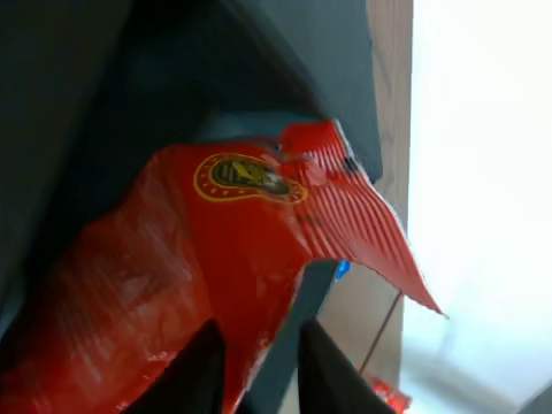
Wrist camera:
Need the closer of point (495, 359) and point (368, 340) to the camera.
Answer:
point (368, 340)
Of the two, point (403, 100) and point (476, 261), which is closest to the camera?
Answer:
point (403, 100)
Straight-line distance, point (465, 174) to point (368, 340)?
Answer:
41.5 centimeters
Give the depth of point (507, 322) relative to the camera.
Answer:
81.2 centimeters
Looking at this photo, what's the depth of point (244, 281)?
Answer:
8.6 centimeters
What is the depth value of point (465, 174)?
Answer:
56.4 centimeters
